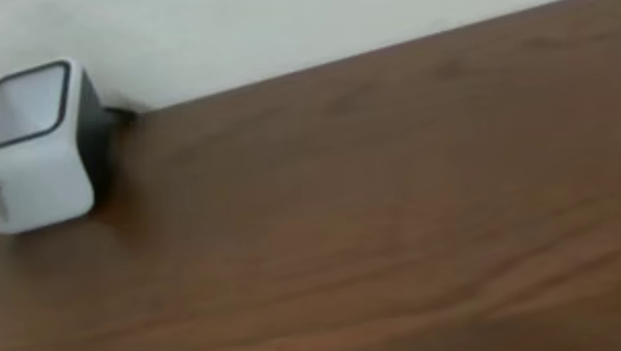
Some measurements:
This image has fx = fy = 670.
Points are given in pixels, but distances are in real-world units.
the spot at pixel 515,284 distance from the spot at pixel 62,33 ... 45 cm
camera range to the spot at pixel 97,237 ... 47 cm
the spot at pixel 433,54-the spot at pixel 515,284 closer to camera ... the spot at pixel 515,284
